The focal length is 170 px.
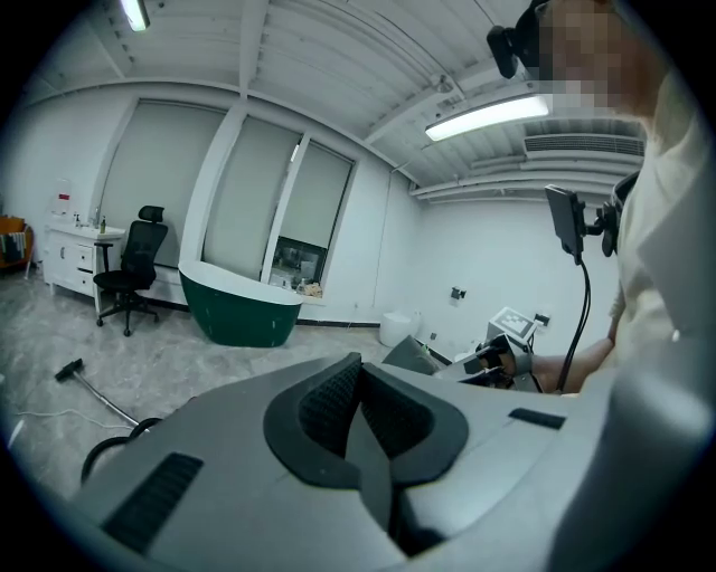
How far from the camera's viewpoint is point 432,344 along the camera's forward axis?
2399 mm

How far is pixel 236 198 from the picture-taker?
1.70m

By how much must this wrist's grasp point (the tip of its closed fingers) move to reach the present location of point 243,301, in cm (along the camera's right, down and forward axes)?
(-98.1, 11.1, 116.9)

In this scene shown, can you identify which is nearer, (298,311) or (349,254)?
(298,311)

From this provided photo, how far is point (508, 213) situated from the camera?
1.75 metres

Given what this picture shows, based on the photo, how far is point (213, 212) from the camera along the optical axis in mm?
1604

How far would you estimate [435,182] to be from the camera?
266.2 cm

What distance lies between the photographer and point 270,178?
5.994 feet

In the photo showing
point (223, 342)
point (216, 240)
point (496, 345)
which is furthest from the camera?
point (216, 240)

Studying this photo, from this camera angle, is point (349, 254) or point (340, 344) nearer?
point (340, 344)

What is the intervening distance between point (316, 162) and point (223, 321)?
7.462ft

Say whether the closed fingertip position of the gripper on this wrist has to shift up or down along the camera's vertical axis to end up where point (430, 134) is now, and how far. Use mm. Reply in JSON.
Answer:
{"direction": "up", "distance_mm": 1608}

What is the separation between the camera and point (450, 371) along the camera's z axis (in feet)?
0.65

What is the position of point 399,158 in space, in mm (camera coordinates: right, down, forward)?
(671, -1972, 2296)

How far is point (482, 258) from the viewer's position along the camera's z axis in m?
2.02

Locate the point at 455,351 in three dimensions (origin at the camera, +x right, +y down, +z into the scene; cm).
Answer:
(137.7, 97.9, 208.4)

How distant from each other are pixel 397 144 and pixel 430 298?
7.932 feet

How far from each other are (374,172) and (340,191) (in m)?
0.62

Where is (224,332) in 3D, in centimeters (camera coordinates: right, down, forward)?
(-121.9, 46.4, 128.1)

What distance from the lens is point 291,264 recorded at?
2.31 m

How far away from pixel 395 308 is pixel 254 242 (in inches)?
102.39

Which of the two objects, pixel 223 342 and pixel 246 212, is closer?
pixel 223 342

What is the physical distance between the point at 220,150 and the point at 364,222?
2131mm

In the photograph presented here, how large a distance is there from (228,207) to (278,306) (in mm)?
1442

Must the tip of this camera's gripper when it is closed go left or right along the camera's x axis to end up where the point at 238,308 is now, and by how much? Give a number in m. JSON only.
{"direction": "left", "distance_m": 1.034}

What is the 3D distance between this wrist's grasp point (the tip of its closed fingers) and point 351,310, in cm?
264.3

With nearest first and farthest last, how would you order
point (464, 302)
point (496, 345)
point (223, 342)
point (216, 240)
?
point (496, 345), point (223, 342), point (216, 240), point (464, 302)
